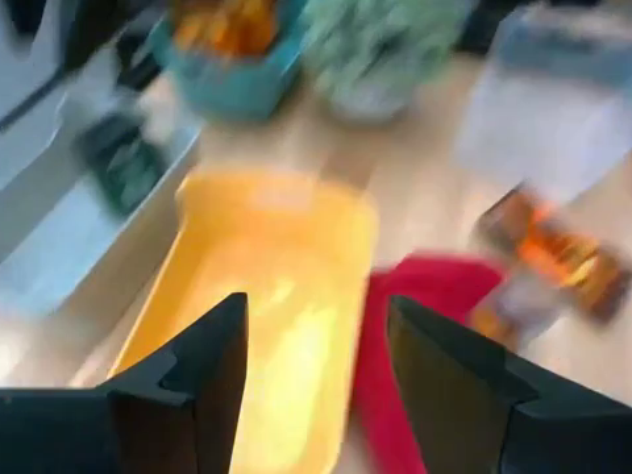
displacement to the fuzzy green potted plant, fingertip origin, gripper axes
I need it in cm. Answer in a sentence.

The displacement from the fingertips to the fuzzy green potted plant in the end-effector frame is 8.6 cm to the right, 9.4 cm up and 32.5 cm forward.

